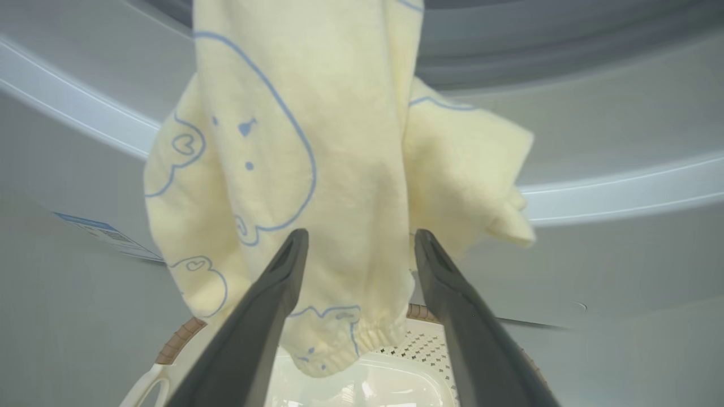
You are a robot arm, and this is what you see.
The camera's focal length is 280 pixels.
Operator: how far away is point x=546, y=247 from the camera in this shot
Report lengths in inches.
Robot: 6.7 in
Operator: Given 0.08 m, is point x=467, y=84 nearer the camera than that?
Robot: No
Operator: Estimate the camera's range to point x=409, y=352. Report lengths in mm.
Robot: 272 mm
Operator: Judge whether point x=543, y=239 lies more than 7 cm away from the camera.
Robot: Yes
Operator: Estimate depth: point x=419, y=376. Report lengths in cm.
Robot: 28.7 cm
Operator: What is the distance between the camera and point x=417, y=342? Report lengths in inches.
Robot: 9.9 in
